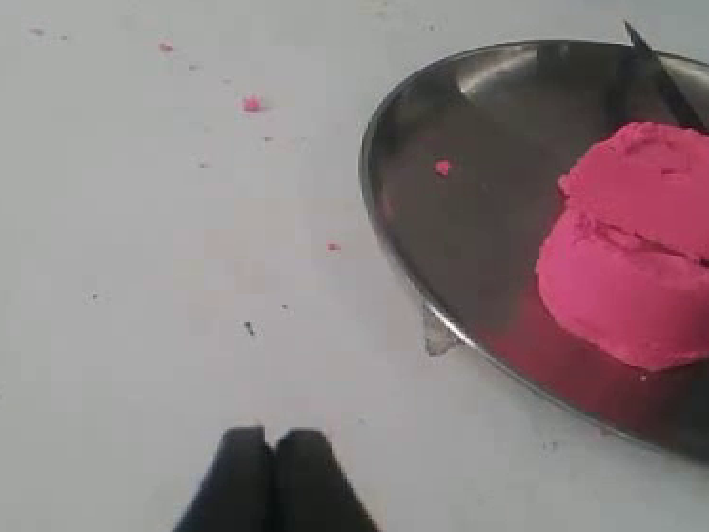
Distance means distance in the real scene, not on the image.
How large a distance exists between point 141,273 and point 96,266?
0.056 feet

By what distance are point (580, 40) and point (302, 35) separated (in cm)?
14.1

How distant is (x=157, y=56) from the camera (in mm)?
452

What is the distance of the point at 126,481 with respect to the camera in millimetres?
273

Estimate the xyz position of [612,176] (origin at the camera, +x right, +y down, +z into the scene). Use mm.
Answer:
(101, -35, 381)

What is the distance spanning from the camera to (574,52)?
0.483 m

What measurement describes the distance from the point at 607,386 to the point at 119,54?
0.271 m

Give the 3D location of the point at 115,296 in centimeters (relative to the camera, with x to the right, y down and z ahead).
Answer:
(-8.5, 1.1, 32.7)

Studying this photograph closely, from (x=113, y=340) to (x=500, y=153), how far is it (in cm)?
19.7

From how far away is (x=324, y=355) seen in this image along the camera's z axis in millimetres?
323

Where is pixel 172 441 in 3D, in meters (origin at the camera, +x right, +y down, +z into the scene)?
(-0.056, 0.054, 0.286)

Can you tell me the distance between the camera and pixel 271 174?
39.4 centimetres

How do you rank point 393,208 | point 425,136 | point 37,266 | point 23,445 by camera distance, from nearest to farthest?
point 23,445 < point 37,266 < point 393,208 < point 425,136

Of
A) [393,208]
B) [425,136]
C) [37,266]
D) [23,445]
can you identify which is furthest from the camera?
[425,136]

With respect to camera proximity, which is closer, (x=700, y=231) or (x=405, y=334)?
(x=405, y=334)

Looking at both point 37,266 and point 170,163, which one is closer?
point 37,266

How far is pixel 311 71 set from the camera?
463mm

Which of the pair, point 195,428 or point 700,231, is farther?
point 700,231

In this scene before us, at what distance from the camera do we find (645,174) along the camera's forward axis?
38.6 cm

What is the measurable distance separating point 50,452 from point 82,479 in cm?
1.4

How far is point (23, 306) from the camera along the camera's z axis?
1.036ft

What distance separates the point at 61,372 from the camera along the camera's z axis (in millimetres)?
298

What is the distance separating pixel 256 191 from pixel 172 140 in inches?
1.92
